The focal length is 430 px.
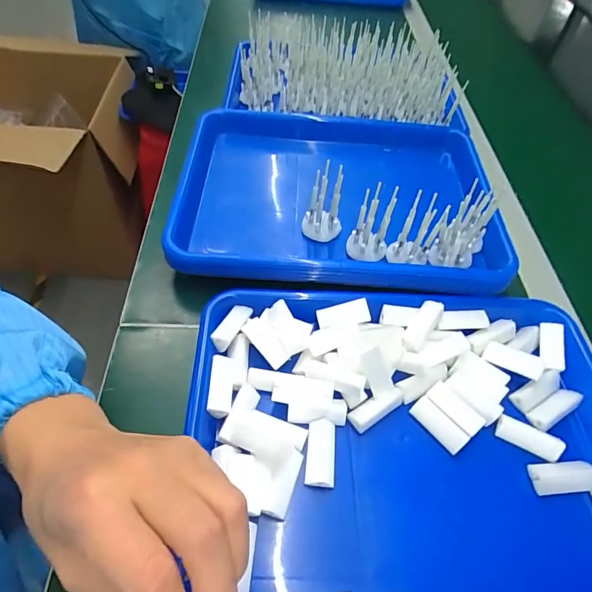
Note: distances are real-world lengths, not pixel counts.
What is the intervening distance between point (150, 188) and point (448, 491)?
0.999m

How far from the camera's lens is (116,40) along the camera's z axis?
48.31 inches

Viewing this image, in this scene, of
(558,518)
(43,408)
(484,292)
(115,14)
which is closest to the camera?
(43,408)

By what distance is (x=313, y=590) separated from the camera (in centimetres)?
26.9

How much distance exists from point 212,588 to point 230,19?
0.980m

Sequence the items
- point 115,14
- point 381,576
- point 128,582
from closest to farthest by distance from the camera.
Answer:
point 128,582 → point 381,576 → point 115,14

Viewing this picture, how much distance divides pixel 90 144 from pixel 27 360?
0.851 m

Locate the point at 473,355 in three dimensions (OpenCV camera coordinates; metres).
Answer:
(0.151, 0.051, 0.364)

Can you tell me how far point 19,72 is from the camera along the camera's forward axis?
1114 millimetres

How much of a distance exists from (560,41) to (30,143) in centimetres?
208.2

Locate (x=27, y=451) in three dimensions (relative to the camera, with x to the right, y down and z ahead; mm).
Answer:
(-141, 82, 222)

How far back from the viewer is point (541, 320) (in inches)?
15.37

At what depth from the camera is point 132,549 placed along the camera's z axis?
0.163 meters

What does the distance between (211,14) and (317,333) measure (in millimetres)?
879

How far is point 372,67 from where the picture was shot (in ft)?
2.051

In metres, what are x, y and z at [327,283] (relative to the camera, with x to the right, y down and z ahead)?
(0.029, -0.012, 0.393)

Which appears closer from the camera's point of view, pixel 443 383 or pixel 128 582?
pixel 128 582

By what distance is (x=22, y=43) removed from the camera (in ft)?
3.667

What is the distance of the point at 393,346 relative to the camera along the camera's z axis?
34.6 centimetres

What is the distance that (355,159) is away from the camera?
0.556 meters

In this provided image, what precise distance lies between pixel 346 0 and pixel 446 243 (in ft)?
2.478

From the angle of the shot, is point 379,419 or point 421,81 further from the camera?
point 421,81

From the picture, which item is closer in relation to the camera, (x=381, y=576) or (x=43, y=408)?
(x=43, y=408)
